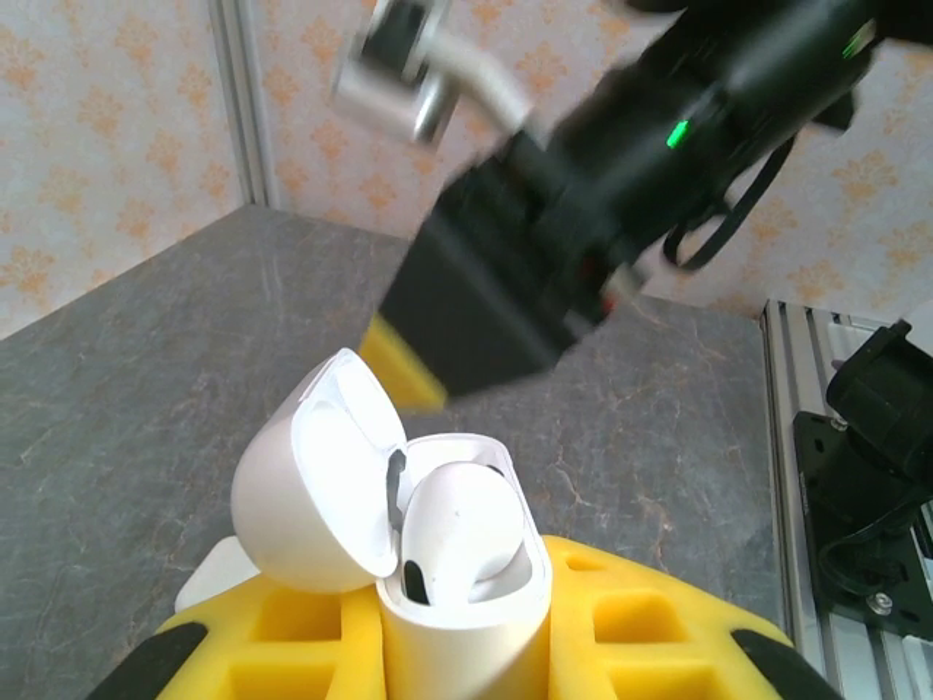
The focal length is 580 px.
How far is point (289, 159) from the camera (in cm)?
83.0
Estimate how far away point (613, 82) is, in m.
0.193
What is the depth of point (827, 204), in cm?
61.2
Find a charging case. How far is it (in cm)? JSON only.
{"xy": [325, 481], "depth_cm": 6.1}
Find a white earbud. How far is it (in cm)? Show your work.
Location: (464, 518)
Edge pixels: (403, 533), (522, 533)
Size in the image = 522 - 403 = 119 px
Real size ≈ 1.4 cm
Depth = focal length × real size / size in the image = 580 × 1.4 / 119 = 6.8 cm
